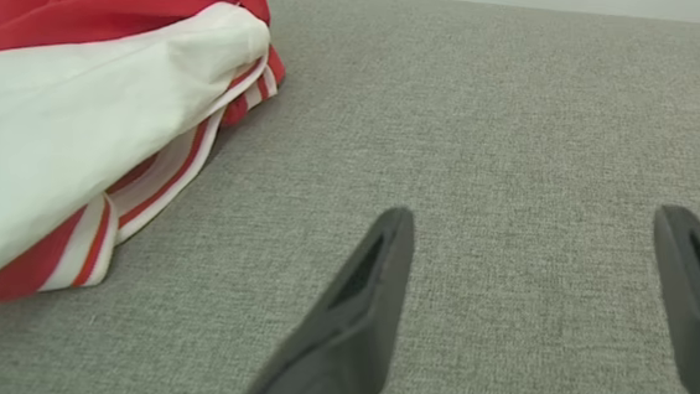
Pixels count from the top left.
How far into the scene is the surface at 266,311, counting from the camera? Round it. 21 centimetres.
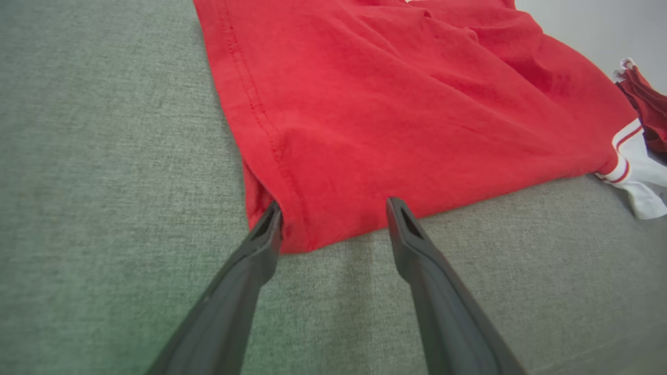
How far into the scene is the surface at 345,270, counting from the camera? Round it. 11 centimetres.
